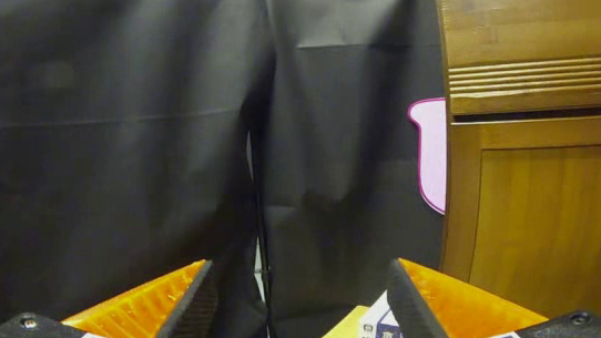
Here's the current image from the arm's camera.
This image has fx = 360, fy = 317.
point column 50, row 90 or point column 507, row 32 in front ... Point column 507, row 32
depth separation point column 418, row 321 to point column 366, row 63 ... 0.580 metres
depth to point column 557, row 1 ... 0.246 metres
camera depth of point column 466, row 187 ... 0.352 metres
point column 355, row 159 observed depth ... 0.727 metres
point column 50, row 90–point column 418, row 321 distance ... 0.518 metres
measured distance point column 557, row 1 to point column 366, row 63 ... 0.465 metres
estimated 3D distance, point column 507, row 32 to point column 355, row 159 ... 0.465 metres
